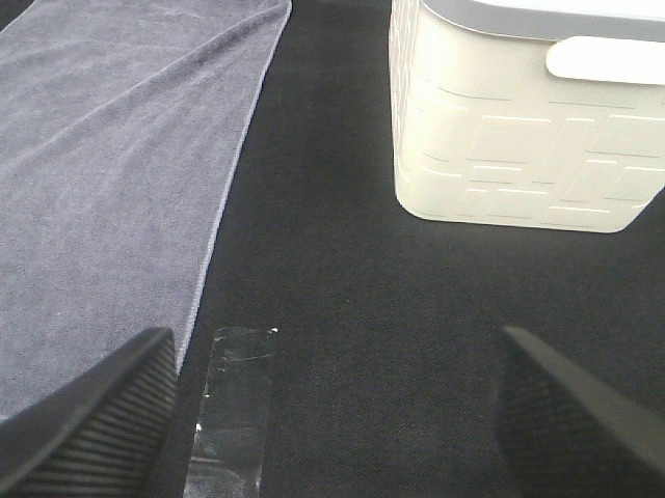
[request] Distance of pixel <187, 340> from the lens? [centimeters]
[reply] It's about 37.5 cm away.
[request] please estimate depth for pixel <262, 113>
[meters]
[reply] The depth is 0.542 m.
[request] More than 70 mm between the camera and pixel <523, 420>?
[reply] yes
